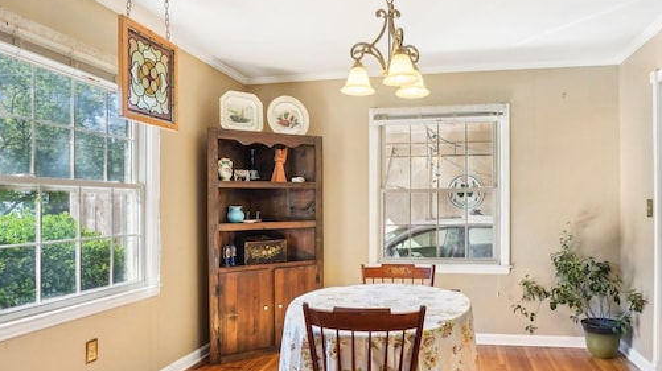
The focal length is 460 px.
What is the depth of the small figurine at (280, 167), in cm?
416.4
